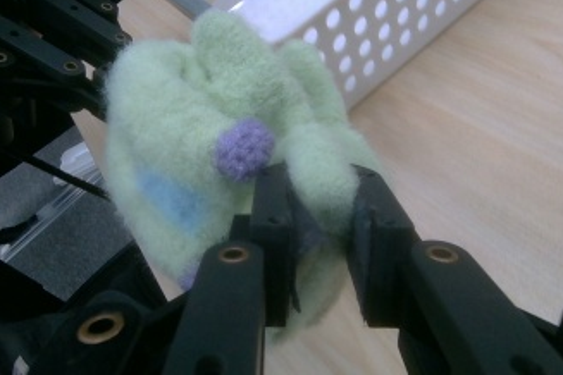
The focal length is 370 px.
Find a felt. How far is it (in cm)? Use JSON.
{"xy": [226, 104], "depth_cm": 9.5}
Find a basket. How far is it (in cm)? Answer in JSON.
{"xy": [365, 9], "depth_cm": 19.0}
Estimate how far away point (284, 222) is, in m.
0.068
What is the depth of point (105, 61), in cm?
16.9
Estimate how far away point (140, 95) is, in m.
0.093
